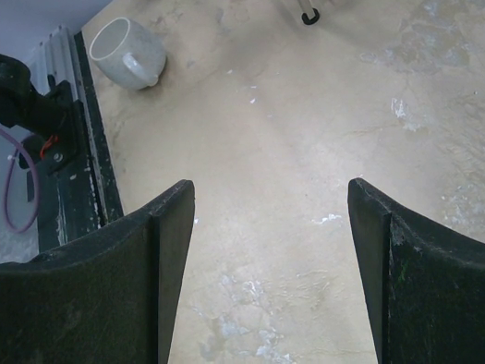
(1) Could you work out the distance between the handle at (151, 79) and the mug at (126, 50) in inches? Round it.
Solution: 2 inches
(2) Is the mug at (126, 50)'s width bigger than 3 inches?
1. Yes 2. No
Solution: 1
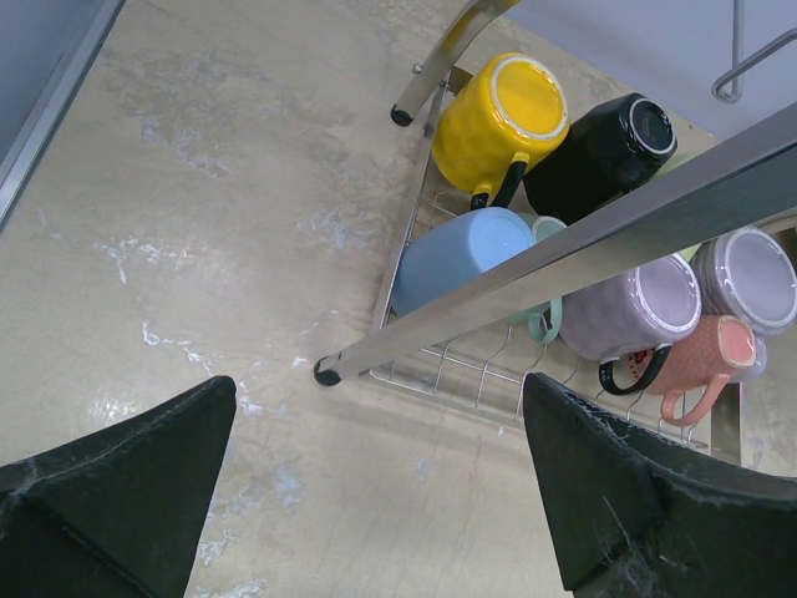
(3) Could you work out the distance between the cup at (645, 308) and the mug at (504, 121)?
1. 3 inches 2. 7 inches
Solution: 2
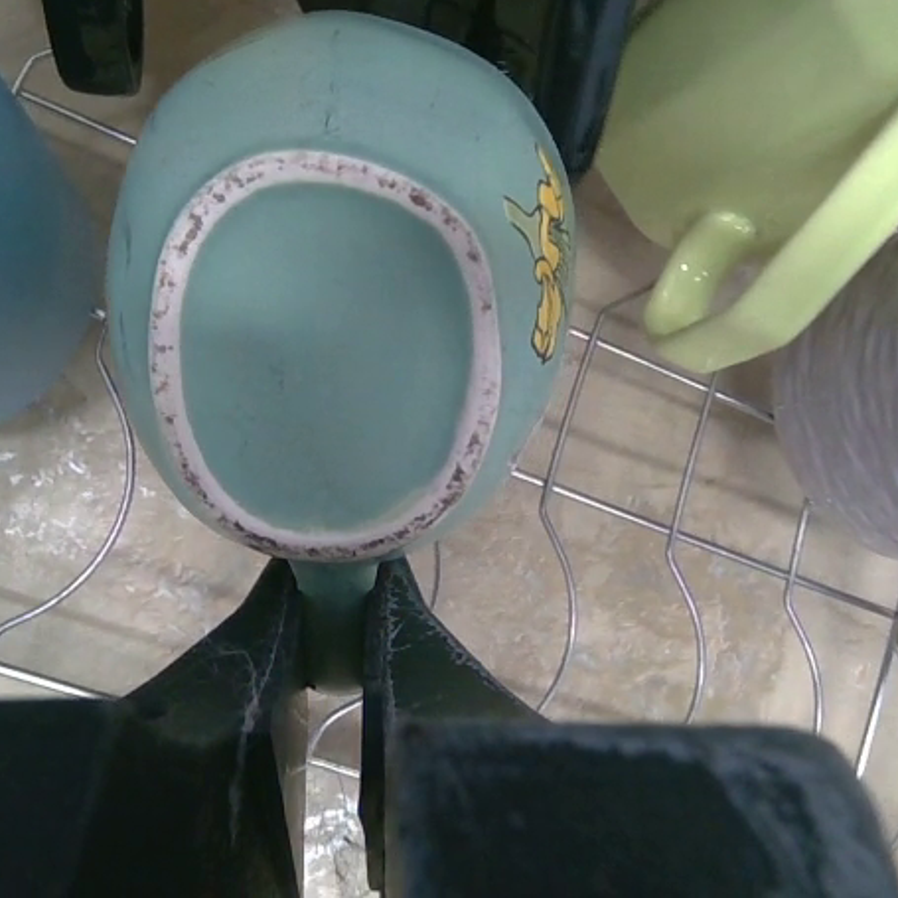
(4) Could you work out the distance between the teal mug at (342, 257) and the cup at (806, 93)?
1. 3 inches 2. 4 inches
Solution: 2
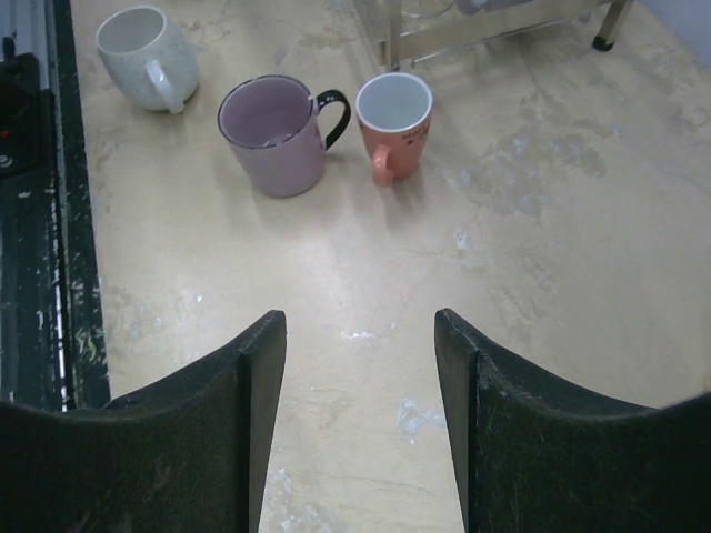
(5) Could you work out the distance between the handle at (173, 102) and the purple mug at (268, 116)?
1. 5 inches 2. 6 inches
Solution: 1
